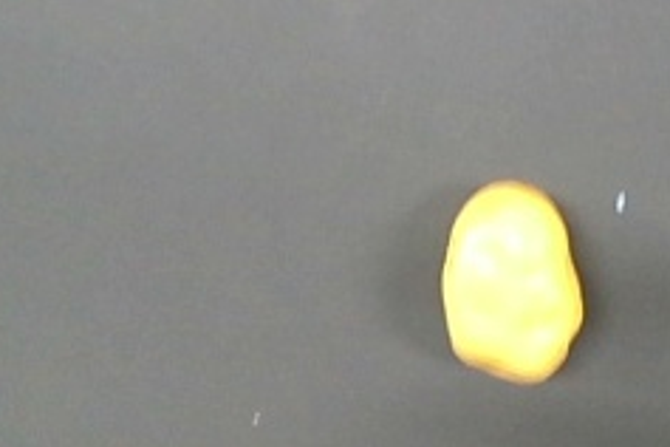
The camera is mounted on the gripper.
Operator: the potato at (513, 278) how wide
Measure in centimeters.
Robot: 6.5
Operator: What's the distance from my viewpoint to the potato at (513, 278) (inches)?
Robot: 19.9
